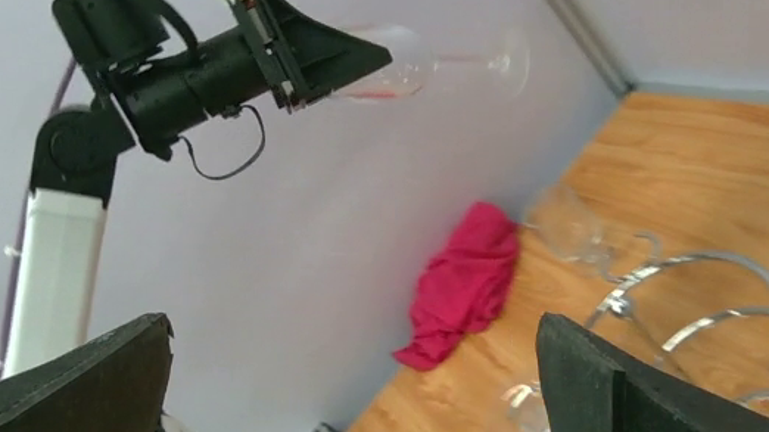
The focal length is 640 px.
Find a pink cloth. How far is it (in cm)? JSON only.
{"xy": [467, 276], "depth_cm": 90.9}
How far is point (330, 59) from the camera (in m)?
0.510
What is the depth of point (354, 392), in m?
1.021
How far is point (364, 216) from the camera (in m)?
0.939
